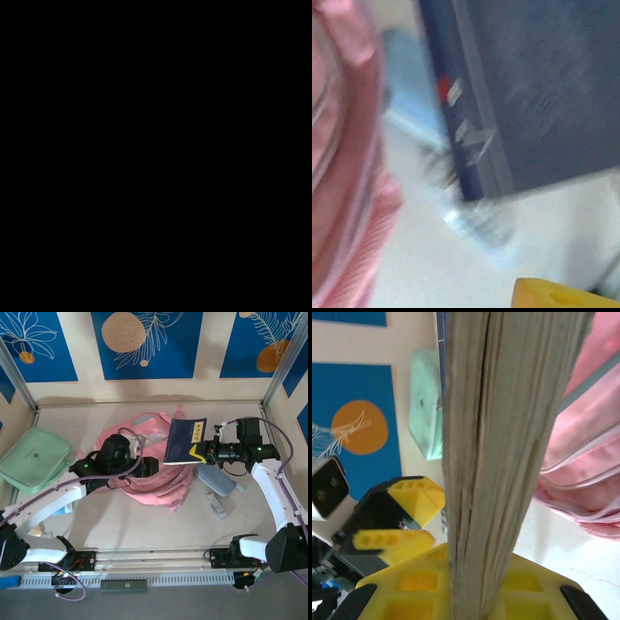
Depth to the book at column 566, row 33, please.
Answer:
About 13.7 centimetres.
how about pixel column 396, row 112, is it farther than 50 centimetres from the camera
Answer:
no
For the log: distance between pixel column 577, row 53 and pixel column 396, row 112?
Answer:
23.1 centimetres or so.
